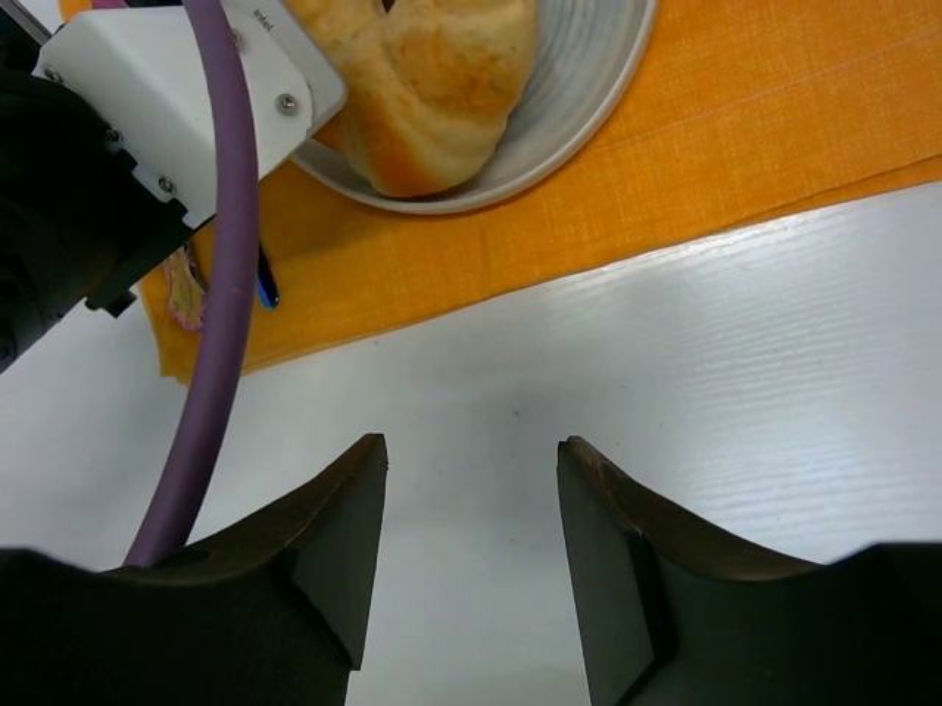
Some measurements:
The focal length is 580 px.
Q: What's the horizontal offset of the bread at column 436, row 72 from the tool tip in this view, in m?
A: Left by 0.011 meters
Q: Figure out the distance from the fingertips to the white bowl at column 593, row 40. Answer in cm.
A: 17.5 centimeters
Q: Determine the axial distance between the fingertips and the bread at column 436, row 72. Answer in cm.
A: 11.4 centimeters
